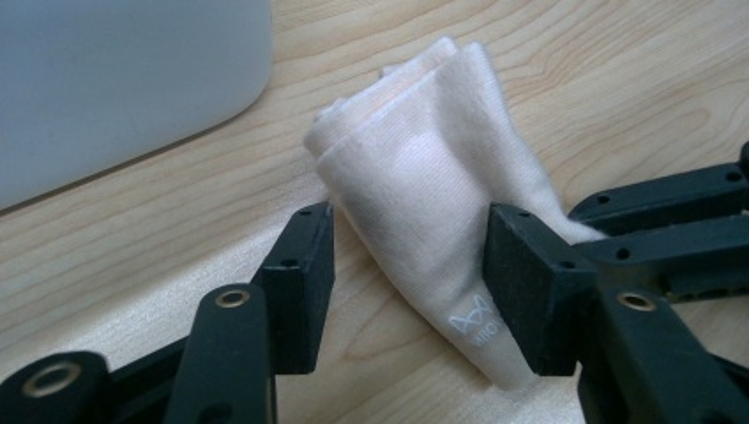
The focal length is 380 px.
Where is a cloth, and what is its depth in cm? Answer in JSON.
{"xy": [419, 151], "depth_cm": 9.1}
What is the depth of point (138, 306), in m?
0.10
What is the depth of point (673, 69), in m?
0.20
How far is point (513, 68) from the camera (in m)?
0.18
